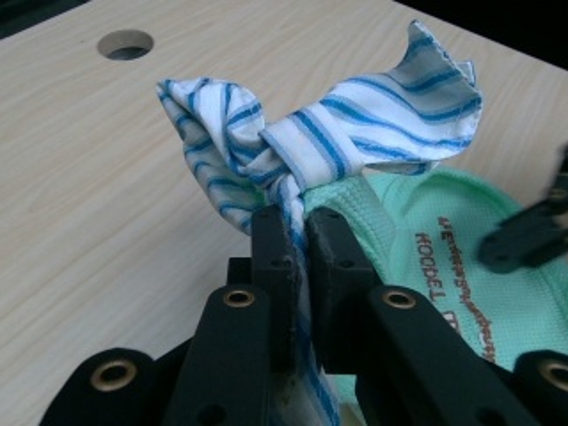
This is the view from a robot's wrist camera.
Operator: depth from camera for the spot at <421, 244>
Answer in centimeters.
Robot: roughly 23.7 cm
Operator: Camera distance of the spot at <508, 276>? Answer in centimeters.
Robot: roughly 23.2 cm
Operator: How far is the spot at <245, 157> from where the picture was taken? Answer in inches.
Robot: roughly 4.4 in
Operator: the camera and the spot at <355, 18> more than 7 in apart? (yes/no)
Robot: yes
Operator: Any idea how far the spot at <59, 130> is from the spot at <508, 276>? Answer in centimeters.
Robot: roughly 31.1 cm
